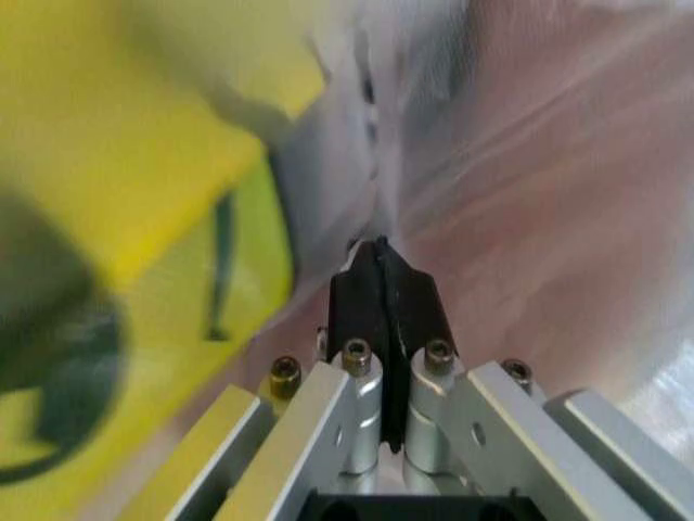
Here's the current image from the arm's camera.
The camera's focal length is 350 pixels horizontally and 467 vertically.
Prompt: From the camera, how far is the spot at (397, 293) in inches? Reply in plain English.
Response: Approximately 4.4 inches.

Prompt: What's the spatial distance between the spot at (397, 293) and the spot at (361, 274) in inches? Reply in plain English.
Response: Just about 0.6 inches.

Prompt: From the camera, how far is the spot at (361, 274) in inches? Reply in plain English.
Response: Depth: 4.8 inches.

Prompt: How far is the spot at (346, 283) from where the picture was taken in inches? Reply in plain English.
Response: That's 4.6 inches.

